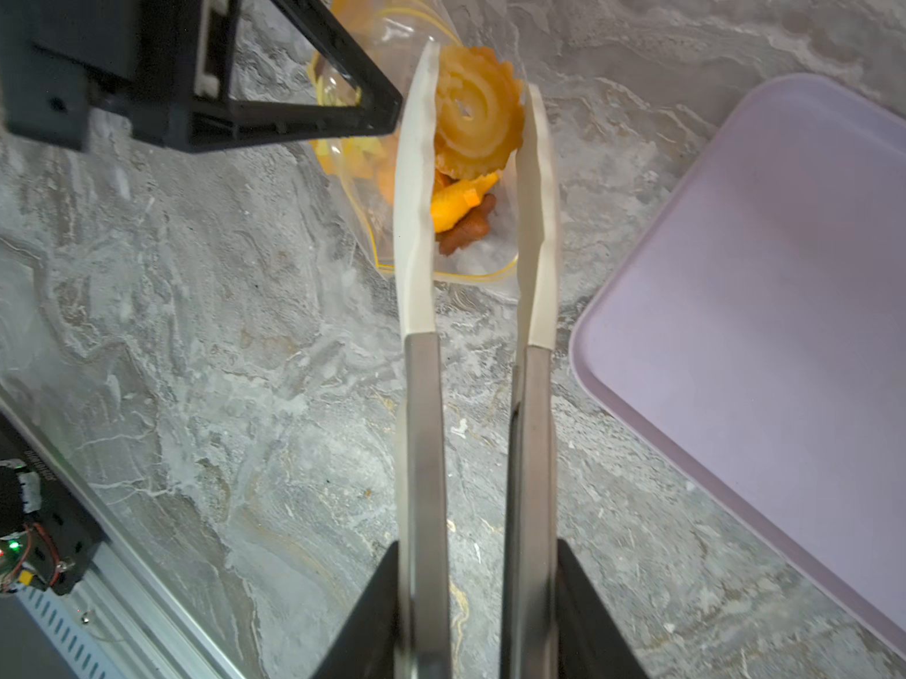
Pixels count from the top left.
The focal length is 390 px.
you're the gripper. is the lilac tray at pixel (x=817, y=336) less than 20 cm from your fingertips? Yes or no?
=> No.
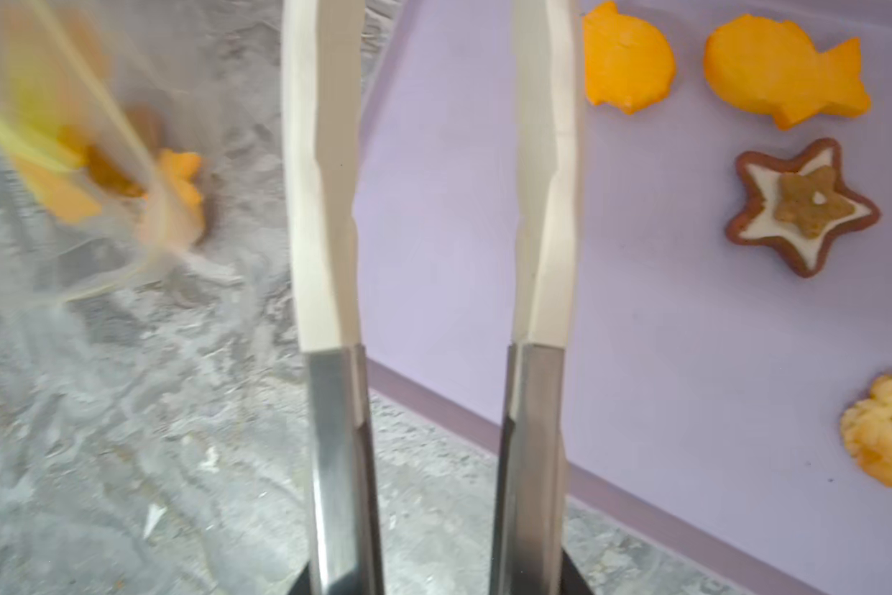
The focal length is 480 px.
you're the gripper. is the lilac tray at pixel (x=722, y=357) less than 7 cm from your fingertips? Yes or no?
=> No.
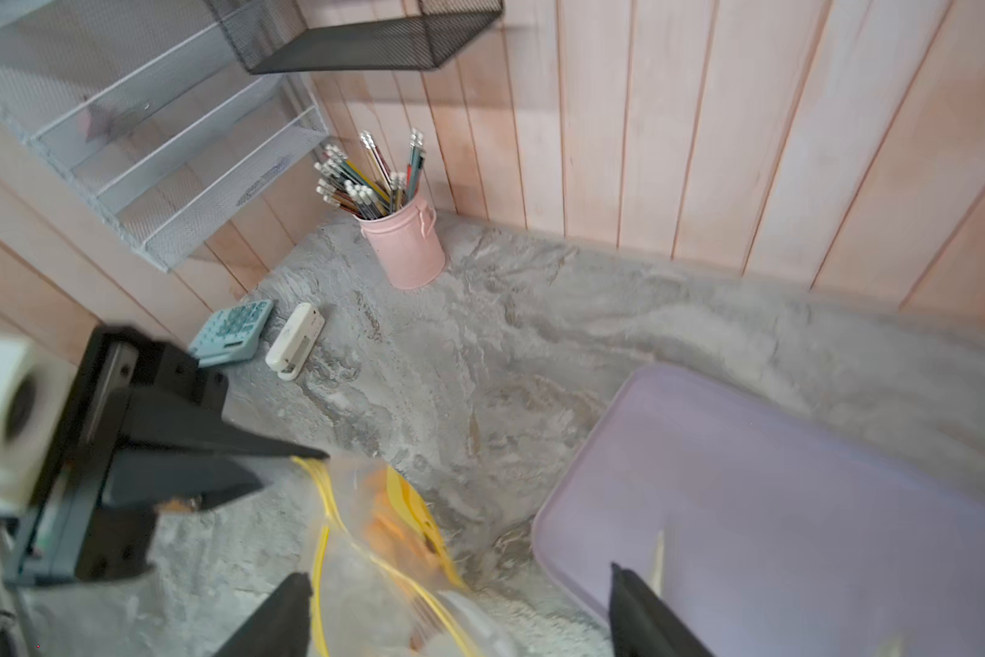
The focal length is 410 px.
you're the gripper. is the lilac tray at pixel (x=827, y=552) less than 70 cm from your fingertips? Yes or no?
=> Yes.
